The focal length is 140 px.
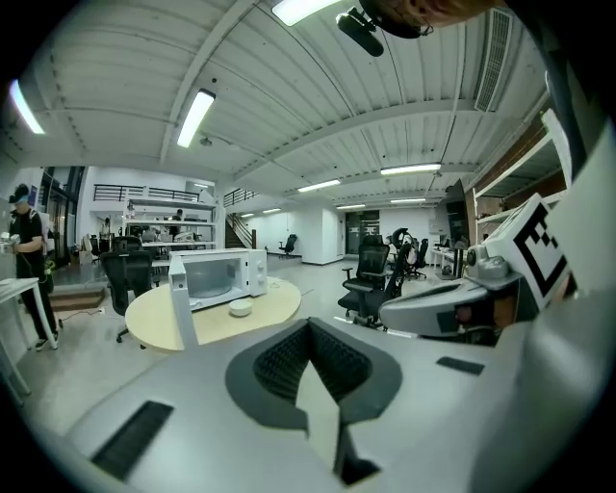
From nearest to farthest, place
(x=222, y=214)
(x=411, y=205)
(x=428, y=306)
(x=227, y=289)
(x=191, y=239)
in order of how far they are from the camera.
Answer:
(x=428, y=306) < (x=227, y=289) < (x=191, y=239) < (x=222, y=214) < (x=411, y=205)

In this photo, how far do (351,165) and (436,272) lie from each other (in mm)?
4450

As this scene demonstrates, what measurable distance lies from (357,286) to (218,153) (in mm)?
3482

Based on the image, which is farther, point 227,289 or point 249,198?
point 249,198

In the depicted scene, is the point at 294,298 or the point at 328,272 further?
the point at 328,272

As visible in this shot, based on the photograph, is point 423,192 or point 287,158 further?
point 423,192

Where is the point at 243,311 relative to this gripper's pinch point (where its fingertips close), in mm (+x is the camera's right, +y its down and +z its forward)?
(-268, 208, 433)

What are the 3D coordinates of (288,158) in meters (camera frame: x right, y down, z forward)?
(-0.416, -2.003, 2.915)

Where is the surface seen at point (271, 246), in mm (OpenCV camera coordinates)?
(-1478, -49, 6004)

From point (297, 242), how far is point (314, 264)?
1143 millimetres

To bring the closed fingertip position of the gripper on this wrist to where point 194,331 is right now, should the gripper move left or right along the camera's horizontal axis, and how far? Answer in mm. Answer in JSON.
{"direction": "left", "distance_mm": 247}

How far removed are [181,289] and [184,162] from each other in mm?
3930

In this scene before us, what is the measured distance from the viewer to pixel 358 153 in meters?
2.680

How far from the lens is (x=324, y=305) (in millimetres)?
2402

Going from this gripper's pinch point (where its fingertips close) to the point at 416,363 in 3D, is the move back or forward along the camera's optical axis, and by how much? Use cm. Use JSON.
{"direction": "back", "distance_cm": 6.7}

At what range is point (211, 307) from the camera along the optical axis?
1.893 ft

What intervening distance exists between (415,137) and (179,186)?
6.457m

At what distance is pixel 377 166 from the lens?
3.031 metres

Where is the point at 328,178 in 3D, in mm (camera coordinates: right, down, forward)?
(650, -2089, 4076)

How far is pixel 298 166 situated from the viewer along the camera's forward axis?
3.307 meters

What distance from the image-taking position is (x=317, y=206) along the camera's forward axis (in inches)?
211.77

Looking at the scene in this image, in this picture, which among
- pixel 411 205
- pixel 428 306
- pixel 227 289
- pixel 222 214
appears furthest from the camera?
pixel 411 205

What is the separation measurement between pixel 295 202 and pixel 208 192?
10.641 feet

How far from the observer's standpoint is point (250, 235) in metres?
5.584

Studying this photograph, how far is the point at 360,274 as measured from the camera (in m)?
2.312

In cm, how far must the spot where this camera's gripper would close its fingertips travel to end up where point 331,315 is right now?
221.3

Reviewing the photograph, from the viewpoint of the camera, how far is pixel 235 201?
5529mm
